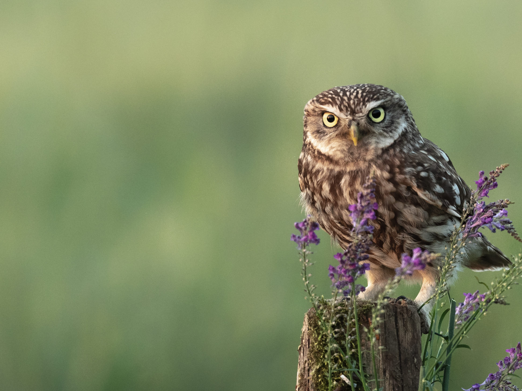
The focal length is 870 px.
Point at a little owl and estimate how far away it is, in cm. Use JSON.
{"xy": [399, 178], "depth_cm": 79.6}
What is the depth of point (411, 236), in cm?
80.8
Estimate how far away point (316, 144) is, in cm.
81.7
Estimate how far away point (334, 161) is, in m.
0.803
